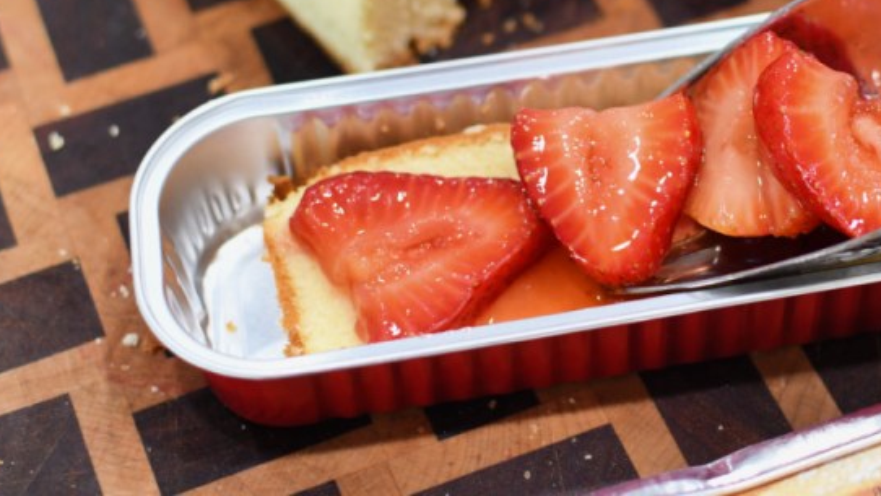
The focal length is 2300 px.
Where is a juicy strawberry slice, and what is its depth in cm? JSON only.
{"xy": [416, 246], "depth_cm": 37.3}
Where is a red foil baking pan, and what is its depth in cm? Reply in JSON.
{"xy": [507, 355], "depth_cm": 36.9}
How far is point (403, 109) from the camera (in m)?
0.399
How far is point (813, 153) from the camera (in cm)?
35.9
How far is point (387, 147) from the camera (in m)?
0.401
